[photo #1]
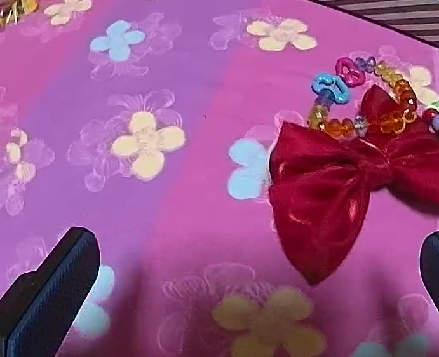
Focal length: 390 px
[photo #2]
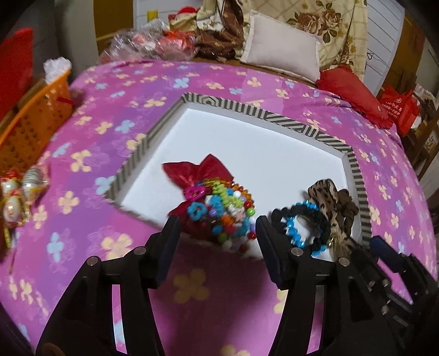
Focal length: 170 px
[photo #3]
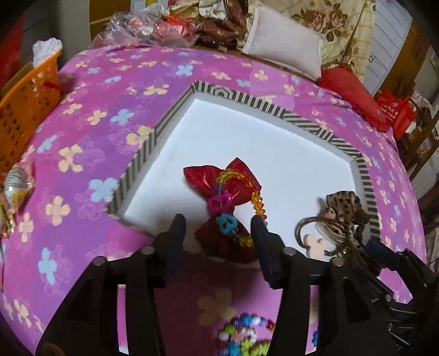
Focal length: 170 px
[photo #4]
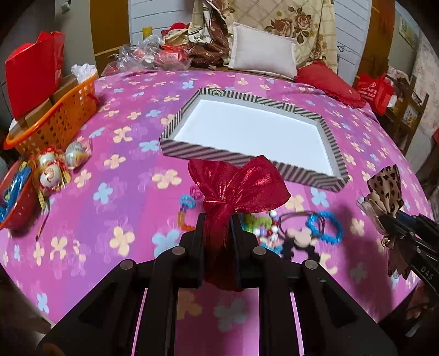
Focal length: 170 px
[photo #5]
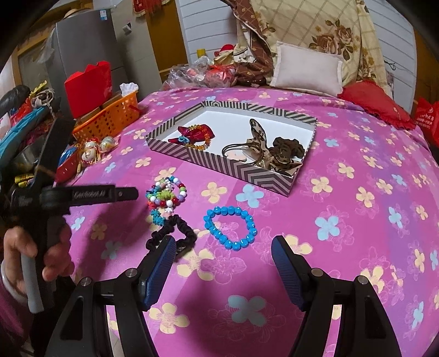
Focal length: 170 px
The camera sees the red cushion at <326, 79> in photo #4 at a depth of 63 cm.
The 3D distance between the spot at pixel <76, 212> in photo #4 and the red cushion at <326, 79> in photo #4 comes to 107 cm.
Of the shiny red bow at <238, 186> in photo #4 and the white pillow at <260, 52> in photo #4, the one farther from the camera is the white pillow.
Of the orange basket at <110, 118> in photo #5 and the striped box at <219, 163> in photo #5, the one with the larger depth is the orange basket.
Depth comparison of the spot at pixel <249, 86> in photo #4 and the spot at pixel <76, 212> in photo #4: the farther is the spot at pixel <249, 86> in photo #4.
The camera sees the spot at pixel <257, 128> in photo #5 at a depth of 27 cm.
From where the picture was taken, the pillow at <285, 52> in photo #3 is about 55 cm away.
